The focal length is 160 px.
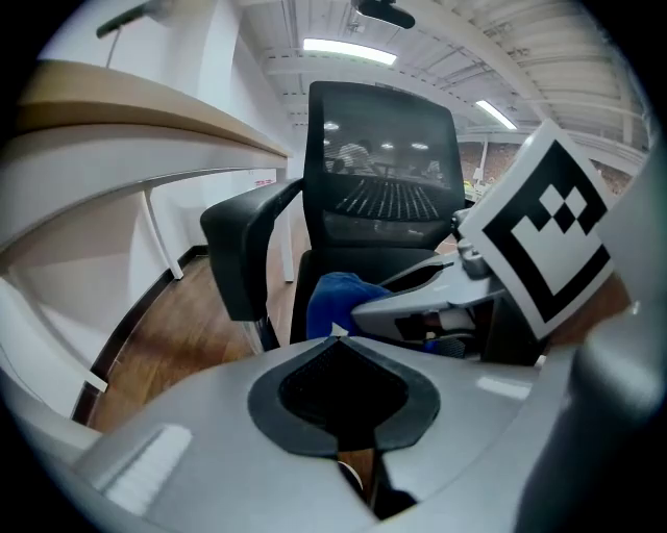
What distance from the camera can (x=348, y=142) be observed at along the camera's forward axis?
0.356 metres

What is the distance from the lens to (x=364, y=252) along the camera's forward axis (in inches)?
19.04

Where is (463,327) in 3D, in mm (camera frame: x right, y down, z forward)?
(74, 37, 72)

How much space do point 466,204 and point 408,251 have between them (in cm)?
24.6

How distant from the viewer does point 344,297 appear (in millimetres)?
149

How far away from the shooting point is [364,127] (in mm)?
353

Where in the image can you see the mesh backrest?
(380,167)

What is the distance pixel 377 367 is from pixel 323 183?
38.8 centimetres

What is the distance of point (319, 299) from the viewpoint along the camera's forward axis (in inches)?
6.35

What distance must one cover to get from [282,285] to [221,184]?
44.00 inches

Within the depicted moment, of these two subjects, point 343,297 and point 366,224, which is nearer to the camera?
point 343,297

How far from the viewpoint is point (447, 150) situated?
1.209 ft

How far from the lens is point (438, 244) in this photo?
1.660 ft

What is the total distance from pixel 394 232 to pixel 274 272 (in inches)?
36.97

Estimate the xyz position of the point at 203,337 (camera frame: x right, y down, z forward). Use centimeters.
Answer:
(-65.8, 37.6, 61.4)

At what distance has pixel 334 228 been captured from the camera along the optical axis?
0.443m

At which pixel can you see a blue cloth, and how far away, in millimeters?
(330, 298), 154 millimeters

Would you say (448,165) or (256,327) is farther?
(448,165)

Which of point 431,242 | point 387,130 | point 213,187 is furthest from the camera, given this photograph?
point 213,187
